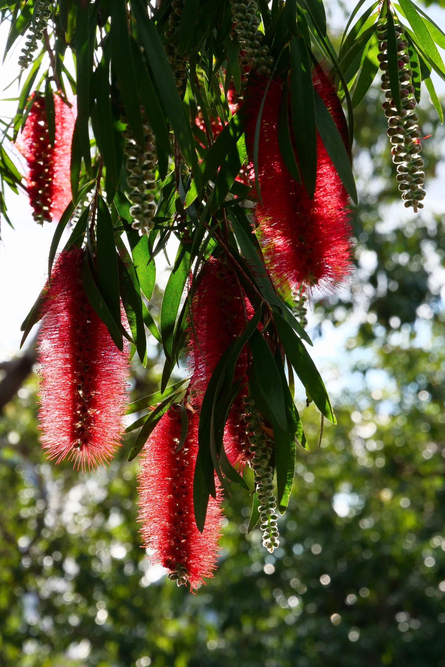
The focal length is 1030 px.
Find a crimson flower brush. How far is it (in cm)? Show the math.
Position in the image: (290, 206)
Endpoints: (276, 82), (320, 290)
Size in pixels = sqrt((320 - 276)^2 + (290 - 82)^2) = 213 px
Physical size ≈ 11.7 cm
Distance from the camera = focal length * physical size / size in pixels = 1030 * 11.7 / 213 = 56.6 cm
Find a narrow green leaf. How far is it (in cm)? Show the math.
Position in the image: (303, 113)
Endpoints: (297, 37), (310, 197)
Size in pixels = sqrt((310 - 297)^2 + (197 - 37)^2) = 161 px
Physical size ≈ 8.6 cm
Distance from the camera = focal length * physical size / size in pixels = 1030 * 8.6 / 161 = 55.0 cm
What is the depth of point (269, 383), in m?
0.584
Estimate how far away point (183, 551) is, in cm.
60.9
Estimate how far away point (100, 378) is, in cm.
60.5
